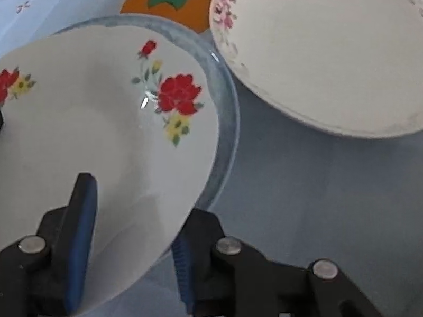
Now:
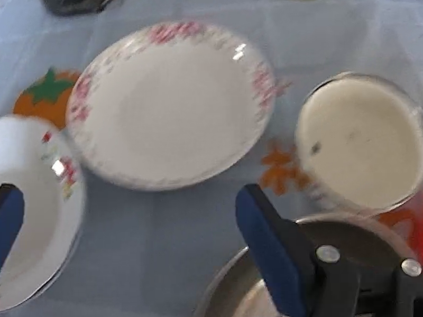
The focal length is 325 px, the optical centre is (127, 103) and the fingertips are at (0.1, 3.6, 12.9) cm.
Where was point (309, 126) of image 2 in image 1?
out of view
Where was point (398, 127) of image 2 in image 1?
out of view
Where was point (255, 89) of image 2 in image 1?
out of view
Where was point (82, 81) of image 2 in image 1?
out of view
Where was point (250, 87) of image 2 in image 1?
out of view
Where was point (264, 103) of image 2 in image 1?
out of view
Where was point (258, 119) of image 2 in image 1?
out of view
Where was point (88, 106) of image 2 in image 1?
[234, 13]
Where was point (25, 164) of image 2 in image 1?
[143, 69]
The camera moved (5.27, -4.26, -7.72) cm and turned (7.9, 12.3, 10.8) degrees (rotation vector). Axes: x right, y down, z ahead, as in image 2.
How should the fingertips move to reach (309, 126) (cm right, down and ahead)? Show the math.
Same point in image 1: out of view, so can't triangulate
Estimated depth ≈ 19.8 cm
Right of the camera ≈ 12.6 cm
Down from the camera ≈ 1.6 cm
Offset = (right, down, depth) − fingertips = (12.6, 1.6, 19.8) − (0.1, 3.6, 12.9) = (12.5, -2.0, 6.9) cm
Would the fingertips close on that exact spot? no
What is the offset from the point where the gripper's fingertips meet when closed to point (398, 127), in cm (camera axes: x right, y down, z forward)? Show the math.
Same point in image 1: out of view, so can't triangulate
Estimated depth ≈ 17.9 cm
Right of the camera ≈ 20.3 cm
Down from the camera ≈ 1.8 cm
Offset = (right, down, depth) − fingertips = (20.3, 1.8, 17.9) − (0.1, 3.6, 12.9) = (20.2, -1.8, 5.0) cm
Would the fingertips close on that exact spot? no
